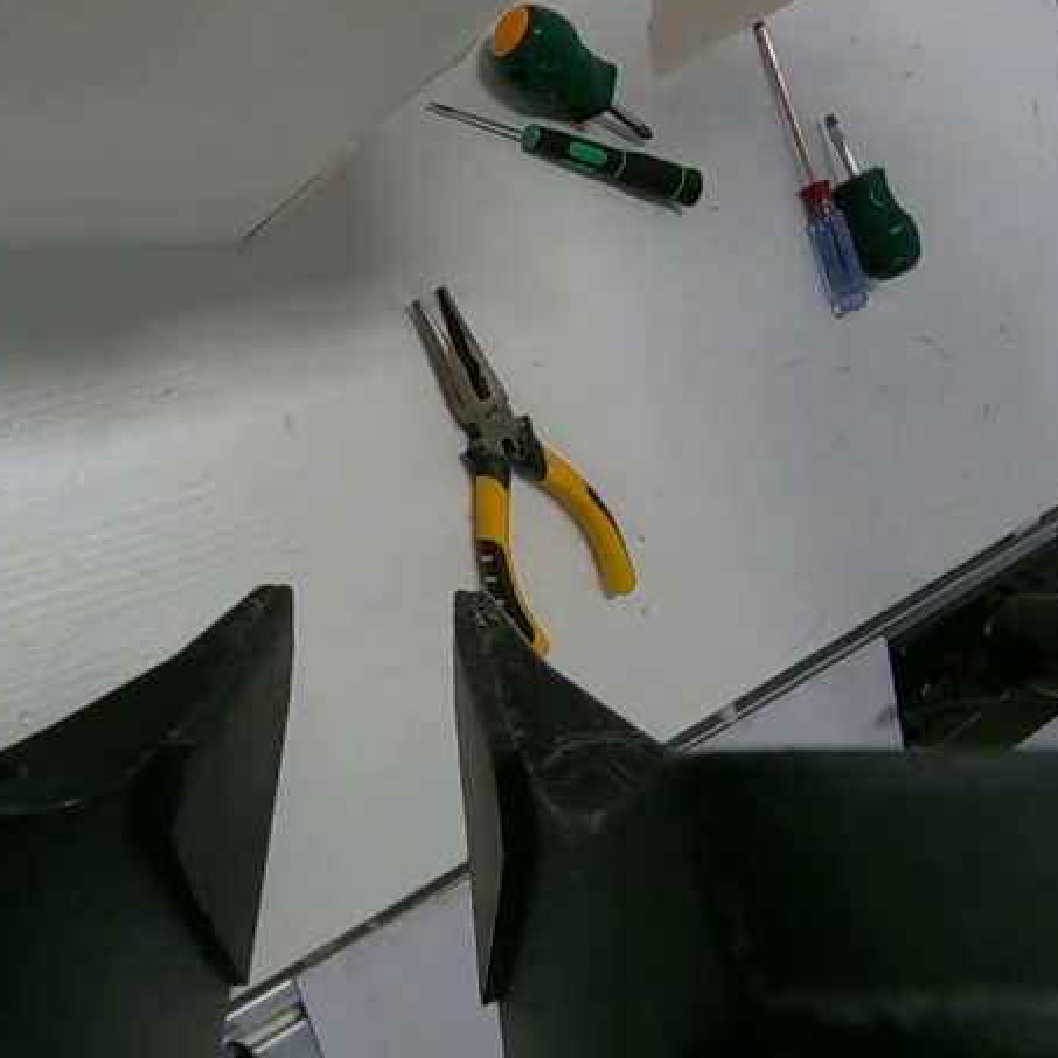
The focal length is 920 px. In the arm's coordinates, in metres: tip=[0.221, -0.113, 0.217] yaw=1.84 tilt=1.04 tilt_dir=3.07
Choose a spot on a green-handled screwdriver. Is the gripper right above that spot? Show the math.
Green-handled screwdriver: pixel (645, 176)
Spot straight below the gripper: (110, 586)
Offset right in the picture ~ 0.239 m
Offset up in the picture ~ 0.193 m
Picture right, in the arm's axes = (cos(yaw), sin(yaw)) = (cos(1.84), sin(1.84)) = (-0.266, 0.964)
Picture up, in the arm's axes = (-sin(yaw), cos(yaw)) = (-0.964, -0.266)
Move = offset right * picture right + offset up * picture up = 0.239 * (-0.266, 0.964) + 0.193 * (-0.964, -0.266) = (-0.250, 0.179) m
Target = tip + move = (0.221, -0.113) + (-0.250, 0.179) = (-0.029, 0.066) m
Distance to move = sqrt((-0.250)**2 + 0.179**2) = 0.307 m
Lined up (within 0.02 m)? 0.307 >= 0.02, so no
